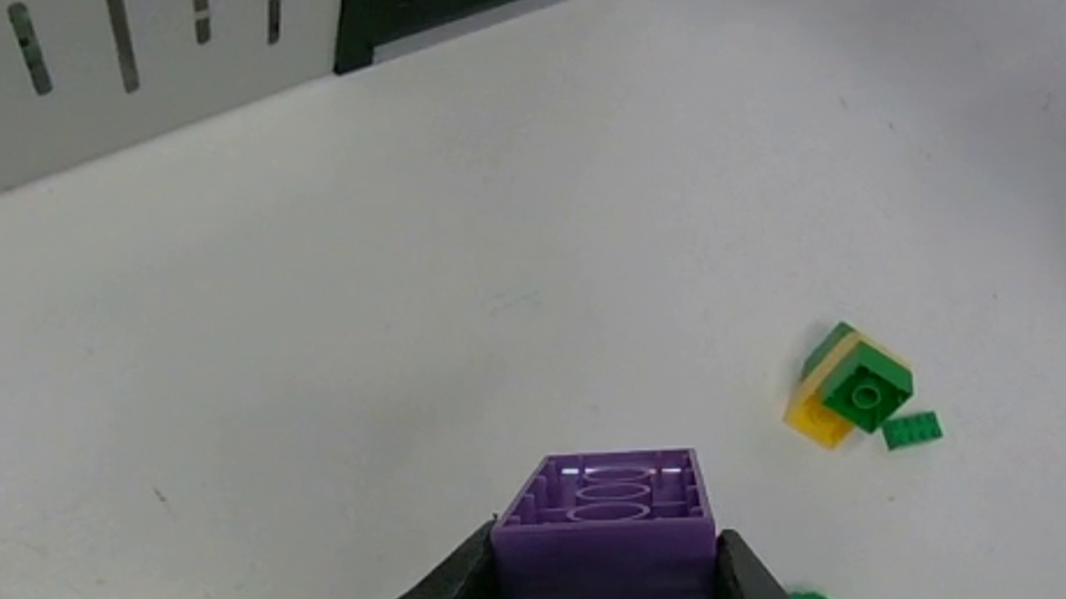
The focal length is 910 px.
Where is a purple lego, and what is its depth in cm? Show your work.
Location: (607, 532)
Edges: (493, 540), (714, 540)
Size in the image = 714 - 493 = 221 px
Actual size ≈ 3.2 cm
Depth = focal length · actual size / size in the image = 910 · 3.2 / 221 = 13.2 cm
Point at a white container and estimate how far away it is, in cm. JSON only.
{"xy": [33, 77], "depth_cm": 32.5}
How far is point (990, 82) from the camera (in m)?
0.62
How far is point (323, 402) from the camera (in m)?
0.39
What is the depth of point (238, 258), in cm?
39.6
